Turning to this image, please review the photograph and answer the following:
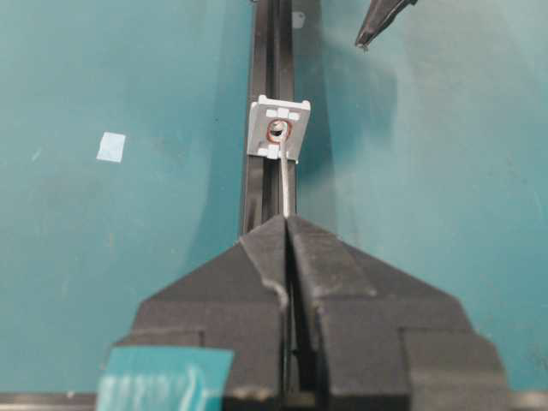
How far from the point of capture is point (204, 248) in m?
0.233

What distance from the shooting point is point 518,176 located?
0.977ft

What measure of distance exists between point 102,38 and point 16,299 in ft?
0.545

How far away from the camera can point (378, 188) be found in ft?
0.897

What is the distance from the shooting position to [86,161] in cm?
25.1

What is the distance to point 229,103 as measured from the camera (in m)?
0.293

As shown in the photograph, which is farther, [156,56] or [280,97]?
[156,56]

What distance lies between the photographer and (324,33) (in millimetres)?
351

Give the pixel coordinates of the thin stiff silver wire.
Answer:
[284,183]

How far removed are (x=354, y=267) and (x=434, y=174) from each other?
0.201 m

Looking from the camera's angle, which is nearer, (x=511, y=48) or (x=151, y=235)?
(x=151, y=235)

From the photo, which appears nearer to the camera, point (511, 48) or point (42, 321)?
point (42, 321)

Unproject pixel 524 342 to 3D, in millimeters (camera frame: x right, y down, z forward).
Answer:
(106, 54, 231)

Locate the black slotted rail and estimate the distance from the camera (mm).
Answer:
(272, 51), 270 mm

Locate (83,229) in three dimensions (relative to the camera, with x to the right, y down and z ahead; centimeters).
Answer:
(-7.7, 0.7, 22.8)

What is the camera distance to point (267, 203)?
21.1 cm

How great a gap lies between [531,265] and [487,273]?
0.025 metres

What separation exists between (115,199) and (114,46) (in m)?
0.109

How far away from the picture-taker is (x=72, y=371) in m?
0.191
